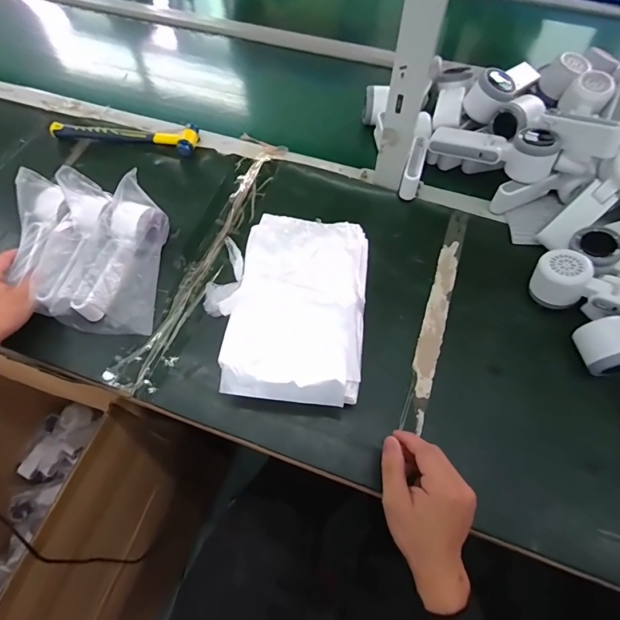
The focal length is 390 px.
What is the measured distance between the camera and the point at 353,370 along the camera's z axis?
1.383ft

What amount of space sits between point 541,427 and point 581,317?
0.488 feet

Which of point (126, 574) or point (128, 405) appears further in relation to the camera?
point (126, 574)

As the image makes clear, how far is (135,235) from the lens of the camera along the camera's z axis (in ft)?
1.619

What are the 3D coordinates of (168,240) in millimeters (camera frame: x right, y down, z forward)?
(-202, -99, 552)

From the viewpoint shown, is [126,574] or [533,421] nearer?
[533,421]

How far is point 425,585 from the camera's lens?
0.337m

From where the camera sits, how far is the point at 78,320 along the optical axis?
0.481 metres

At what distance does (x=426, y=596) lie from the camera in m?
0.337

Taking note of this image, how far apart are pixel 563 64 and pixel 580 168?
0.191m

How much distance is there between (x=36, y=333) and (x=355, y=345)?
405 millimetres

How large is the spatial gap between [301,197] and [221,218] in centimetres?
12.2

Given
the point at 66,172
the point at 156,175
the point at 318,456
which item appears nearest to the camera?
the point at 318,456

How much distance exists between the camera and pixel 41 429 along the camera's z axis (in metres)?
0.969

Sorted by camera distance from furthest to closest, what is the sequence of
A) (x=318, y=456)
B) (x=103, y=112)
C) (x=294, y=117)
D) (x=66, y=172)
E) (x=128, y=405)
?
1. (x=294, y=117)
2. (x=103, y=112)
3. (x=128, y=405)
4. (x=66, y=172)
5. (x=318, y=456)

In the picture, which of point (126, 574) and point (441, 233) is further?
point (126, 574)

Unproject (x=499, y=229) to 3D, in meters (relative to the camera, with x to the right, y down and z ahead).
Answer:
(0.270, -0.114, 0.551)

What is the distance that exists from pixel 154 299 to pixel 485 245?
1.504 feet

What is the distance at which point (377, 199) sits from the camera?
579 mm

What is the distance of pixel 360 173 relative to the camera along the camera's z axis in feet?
1.991

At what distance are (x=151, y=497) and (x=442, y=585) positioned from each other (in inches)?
20.40

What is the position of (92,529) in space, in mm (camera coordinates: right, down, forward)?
(-314, 319, 561)

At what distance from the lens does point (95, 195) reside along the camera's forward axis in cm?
51.3
